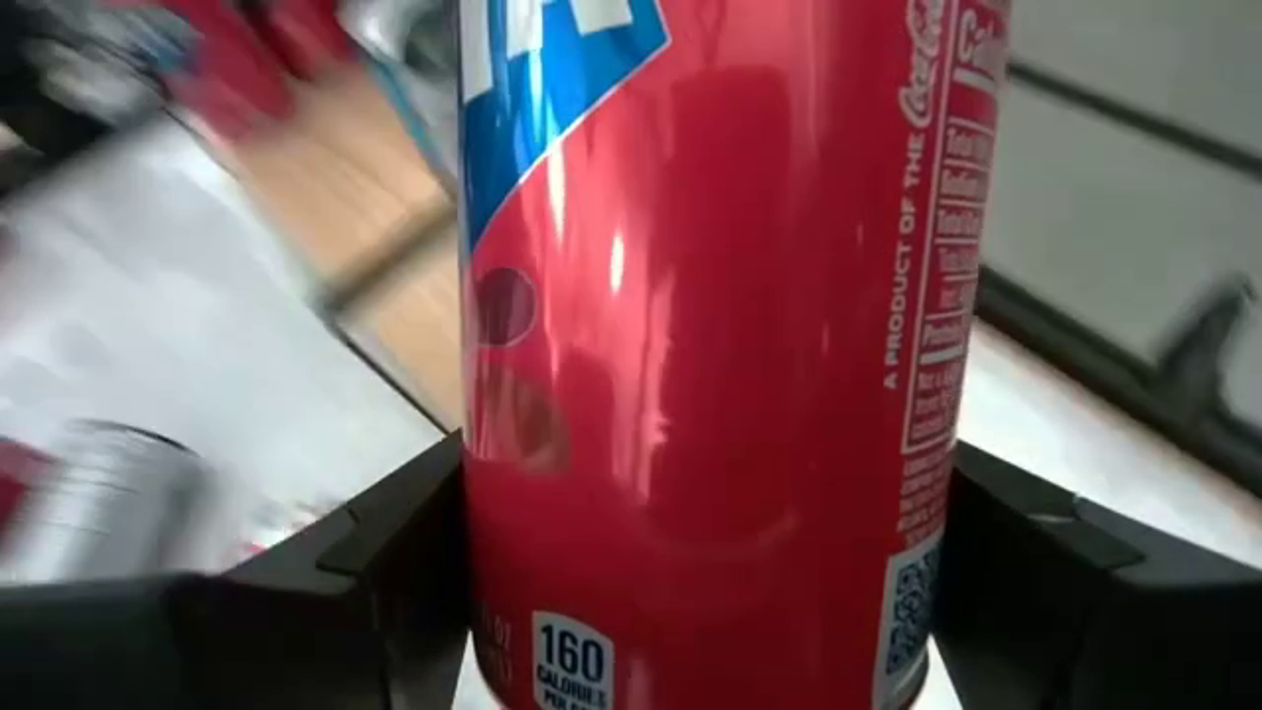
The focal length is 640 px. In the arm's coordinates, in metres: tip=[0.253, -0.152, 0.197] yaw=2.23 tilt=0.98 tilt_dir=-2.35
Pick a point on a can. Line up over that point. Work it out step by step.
Can: at (730, 336)
Spot straight below the gripper: (689, 463)
Error right in the picture ~ 0.009 m
Error up in the picture ~ -0.010 m (measured in the arm's xy plane; from this camera angle, the point appears above the landing spot)
Picture right, in the arm's axes = (cos(yaw), sin(yaw)) = (cos(2.23), sin(2.23)) = (-0.612, 0.790)
Picture up, in the arm's axes = (-sin(yaw), cos(yaw)) = (-0.790, -0.612)
Move = error right * picture right + error up * picture up = 0.009 * (-0.612, 0.790) + (-0.010) * (-0.790, -0.612) = (0.002, 0.013) m
New position = tip + move = (0.253, -0.152) + (0.002, 0.013) = (0.255, -0.139) m
Distance to move = sqrt(0.002**2 + 0.013**2) = 0.013 m
Lined up before the move (within 0.02 m)? 0.013 < 0.02, so yes
